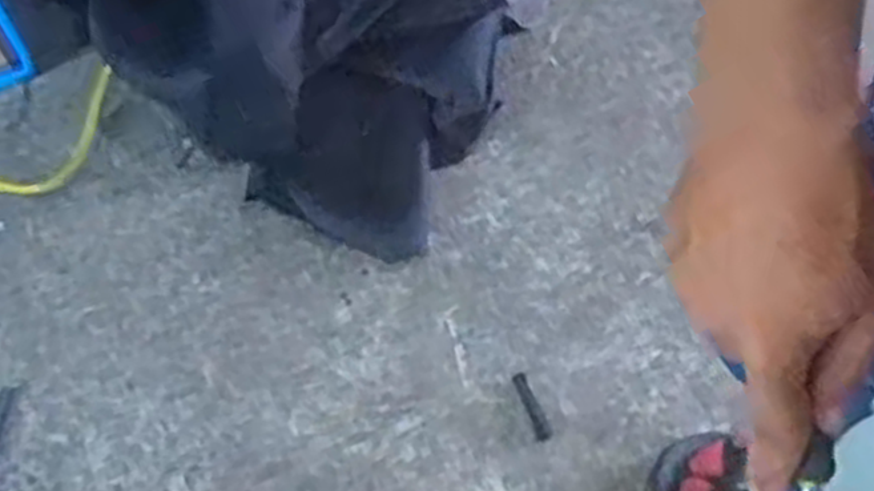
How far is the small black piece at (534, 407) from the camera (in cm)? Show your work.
Edges: (518, 372), (547, 442)
Real span ~ 8.6 cm
Apparent span = sqrt((547 - 518)**2 + (442 - 372)**2) = 76 px
Focal length ~ 1050 px
Distance from the camera = focal length * real span / apparent span = 1050 * 8.6 / 76 = 118.8 cm
